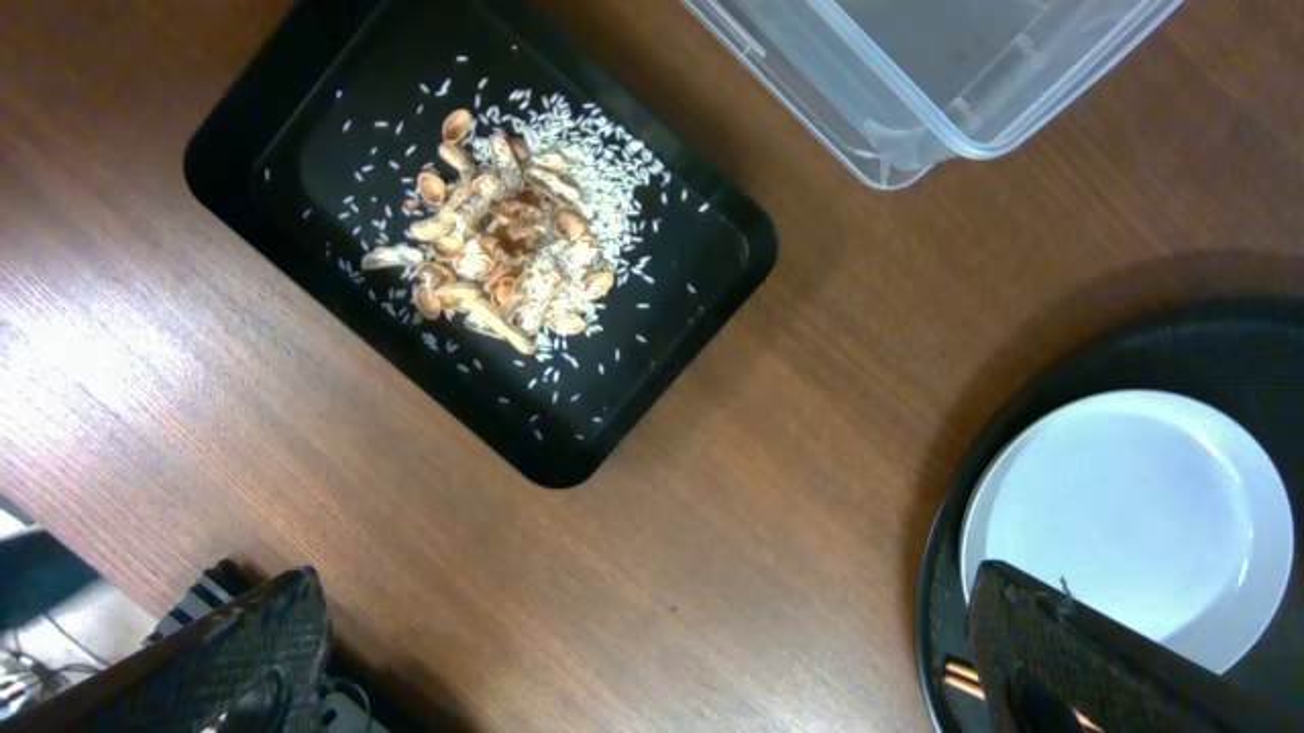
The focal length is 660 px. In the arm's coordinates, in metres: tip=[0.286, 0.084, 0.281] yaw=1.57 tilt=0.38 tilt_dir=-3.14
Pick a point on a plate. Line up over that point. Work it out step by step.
Plate: at (1129, 505)
Where the gripper would land: (653, 390)
Offset right in the image ≈ 0.280 m
Offset up in the image ≈ -0.065 m
Image right, in the arm's axes = (cos(yaw), sin(yaw)) = (cos(1.57), sin(1.57)) = (0.001, 1.000)
Image up, in the arm's axes = (-sin(yaw), cos(yaw)) = (-1.000, 0.001)
Move = offset right × image right + offset up × image up = 0.280 × (0.001, 1.000) + (-0.065) × (-1.000, 0.001) = (0.065, 0.280) m
Goal = tip + move = (0.286, 0.084) + (0.065, 0.280) = (0.351, 0.364) m
Distance to move = √(0.065² + 0.280²) = 0.287 m
Lined up before the move (within 0.02 m)? 0.287 ≥ 0.02, so no
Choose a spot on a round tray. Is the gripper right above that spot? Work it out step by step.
Round tray: at (1215, 353)
Where the gripper would land: (653, 390)
Offset right in the image ≈ 0.323 m
Offset up in the image ≈ 0.025 m
Image right, in the arm's axes = (cos(yaw), sin(yaw)) = (cos(1.57), sin(1.57)) = (0.001, 1.000)
Image up, in the arm's axes = (-sin(yaw), cos(yaw)) = (-1.000, 0.001)
Move = offset right × image right + offset up × image up = 0.323 × (0.001, 1.000) + 0.025 × (-1.000, 0.001) = (-0.025, 0.323) m
Goal = tip + move = (0.286, 0.084) + (-0.025, 0.323) = (0.261, 0.407) m
Distance to move = √((-0.025)² + 0.323²) = 0.324 m
Lined up (within 0.02 m)? 0.324 ≥ 0.02, so no
